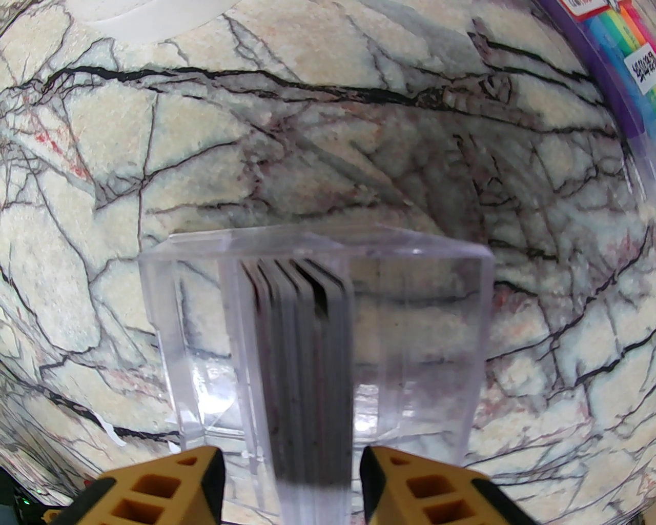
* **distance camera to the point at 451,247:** 126 millimeters.
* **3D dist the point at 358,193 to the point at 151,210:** 93 millimeters.
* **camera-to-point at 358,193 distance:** 130 millimeters.
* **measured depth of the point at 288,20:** 121 millimeters.
